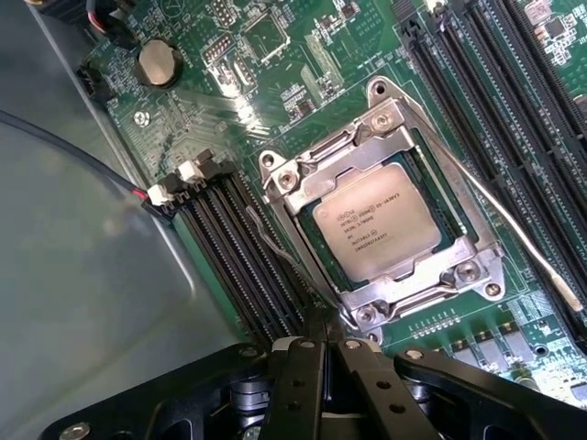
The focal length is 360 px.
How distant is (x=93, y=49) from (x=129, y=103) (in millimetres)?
39

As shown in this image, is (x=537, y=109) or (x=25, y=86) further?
(x=25, y=86)

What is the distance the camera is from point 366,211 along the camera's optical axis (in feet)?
0.489

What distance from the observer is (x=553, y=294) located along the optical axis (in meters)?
0.139

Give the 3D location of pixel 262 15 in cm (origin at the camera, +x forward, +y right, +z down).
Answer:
(15.4, -1.3, -9.0)

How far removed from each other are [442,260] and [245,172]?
9.5 centimetres

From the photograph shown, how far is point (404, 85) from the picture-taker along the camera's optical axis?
14.3cm

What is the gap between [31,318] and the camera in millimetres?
111

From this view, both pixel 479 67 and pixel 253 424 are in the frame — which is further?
pixel 479 67

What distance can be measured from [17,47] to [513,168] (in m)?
0.213

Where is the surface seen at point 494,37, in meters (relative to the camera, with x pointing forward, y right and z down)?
(0.128, 0.072, -0.067)

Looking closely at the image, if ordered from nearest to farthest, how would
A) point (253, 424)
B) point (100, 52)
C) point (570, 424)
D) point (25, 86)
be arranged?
point (570, 424), point (253, 424), point (25, 86), point (100, 52)

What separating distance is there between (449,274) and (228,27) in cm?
14.3

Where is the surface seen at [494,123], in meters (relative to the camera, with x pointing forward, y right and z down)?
(0.134, 0.075, -0.038)

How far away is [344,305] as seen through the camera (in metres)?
0.163

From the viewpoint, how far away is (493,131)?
134 millimetres

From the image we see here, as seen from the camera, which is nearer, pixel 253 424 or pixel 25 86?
pixel 253 424

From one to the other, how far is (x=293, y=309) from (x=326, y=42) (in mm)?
120

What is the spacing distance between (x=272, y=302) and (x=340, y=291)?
0.035 metres

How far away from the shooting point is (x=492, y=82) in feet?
0.432

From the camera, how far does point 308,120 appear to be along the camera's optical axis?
157mm

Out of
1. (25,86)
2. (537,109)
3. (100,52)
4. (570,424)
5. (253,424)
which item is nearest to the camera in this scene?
(570,424)

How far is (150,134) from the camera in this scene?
0.180 m
